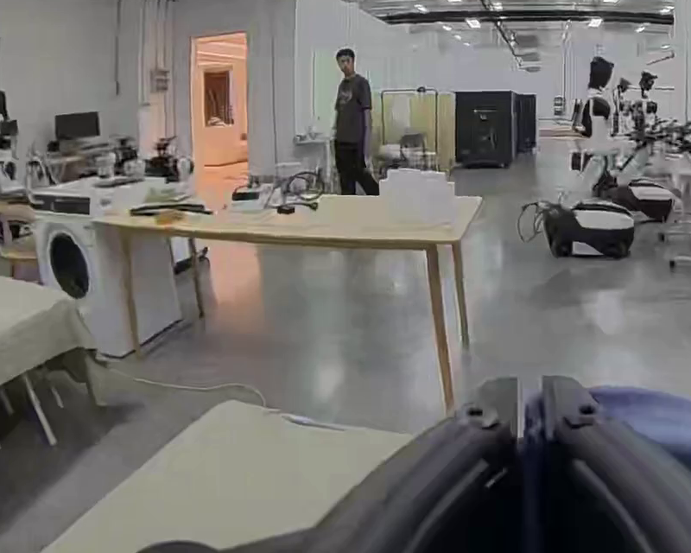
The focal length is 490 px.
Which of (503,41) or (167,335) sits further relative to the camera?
(503,41)

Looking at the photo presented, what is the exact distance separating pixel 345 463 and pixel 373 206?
53.40 inches

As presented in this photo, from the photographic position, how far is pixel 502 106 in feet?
22.441

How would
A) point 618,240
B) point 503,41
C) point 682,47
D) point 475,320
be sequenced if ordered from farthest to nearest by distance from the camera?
1. point 503,41
2. point 682,47
3. point 618,240
4. point 475,320

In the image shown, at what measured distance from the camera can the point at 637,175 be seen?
4.210 meters

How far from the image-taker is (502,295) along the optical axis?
3.081 metres

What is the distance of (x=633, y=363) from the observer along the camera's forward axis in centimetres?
203.5

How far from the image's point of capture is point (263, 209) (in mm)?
2264

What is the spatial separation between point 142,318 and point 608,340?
2.467 m

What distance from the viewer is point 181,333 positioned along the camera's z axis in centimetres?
286.9

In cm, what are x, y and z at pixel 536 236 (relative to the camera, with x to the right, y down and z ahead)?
(172.0, -34.1, 421.1)

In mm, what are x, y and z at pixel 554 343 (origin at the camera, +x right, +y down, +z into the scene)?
(1044, 376, 2378)

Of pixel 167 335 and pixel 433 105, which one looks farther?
pixel 433 105

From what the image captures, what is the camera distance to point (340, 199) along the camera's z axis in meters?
2.402

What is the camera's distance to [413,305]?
10.193 feet

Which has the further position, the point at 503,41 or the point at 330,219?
the point at 503,41

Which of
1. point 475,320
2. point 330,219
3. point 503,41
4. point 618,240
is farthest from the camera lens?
point 503,41

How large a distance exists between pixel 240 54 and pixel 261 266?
4.319m

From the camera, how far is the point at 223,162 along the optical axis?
7.377 meters

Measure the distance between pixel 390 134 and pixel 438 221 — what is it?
5.666m

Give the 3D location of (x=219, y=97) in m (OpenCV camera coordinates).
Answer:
(-2.027, -2.549, 7.125)

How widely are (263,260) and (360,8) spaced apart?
5.016 metres

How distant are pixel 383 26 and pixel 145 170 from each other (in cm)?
506.5
